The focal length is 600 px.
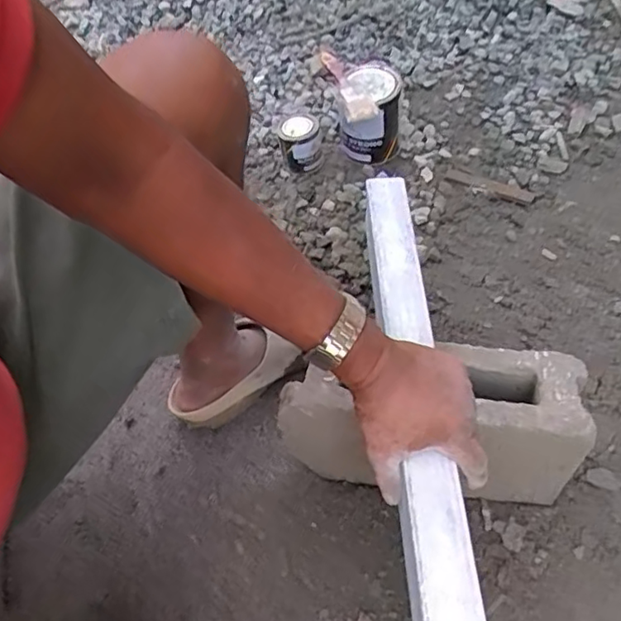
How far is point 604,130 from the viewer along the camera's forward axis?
104.9cm

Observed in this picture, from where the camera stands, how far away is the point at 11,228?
0.449m

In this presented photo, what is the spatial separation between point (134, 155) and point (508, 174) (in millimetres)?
822

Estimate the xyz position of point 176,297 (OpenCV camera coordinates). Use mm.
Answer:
(-118, -12, 532)

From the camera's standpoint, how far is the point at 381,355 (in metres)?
0.473

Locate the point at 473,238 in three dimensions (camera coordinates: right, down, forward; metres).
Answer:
(0.263, -0.116, 0.974)

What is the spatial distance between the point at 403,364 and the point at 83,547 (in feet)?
1.572

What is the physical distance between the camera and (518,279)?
2.981ft

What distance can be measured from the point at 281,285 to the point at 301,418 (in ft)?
0.763

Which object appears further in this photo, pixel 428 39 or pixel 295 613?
pixel 428 39

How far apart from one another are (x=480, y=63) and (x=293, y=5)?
20.65 inches

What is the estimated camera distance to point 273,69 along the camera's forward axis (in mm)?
1346

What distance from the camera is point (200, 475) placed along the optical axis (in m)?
0.764

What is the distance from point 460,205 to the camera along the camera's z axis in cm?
101.4

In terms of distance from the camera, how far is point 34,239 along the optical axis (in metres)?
0.448

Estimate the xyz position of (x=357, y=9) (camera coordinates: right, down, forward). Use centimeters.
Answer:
(10.8, -69.1, 138.3)

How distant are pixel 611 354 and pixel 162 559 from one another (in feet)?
2.075

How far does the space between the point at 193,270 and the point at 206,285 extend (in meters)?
0.016

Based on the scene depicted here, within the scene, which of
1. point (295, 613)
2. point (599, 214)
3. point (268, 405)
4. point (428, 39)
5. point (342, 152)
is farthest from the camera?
point (428, 39)

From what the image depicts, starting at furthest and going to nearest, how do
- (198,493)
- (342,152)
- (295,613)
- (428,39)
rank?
(428,39)
(342,152)
(198,493)
(295,613)

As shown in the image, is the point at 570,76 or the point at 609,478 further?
the point at 570,76

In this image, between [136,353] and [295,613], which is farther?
[295,613]

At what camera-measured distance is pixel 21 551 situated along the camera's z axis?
0.706 m
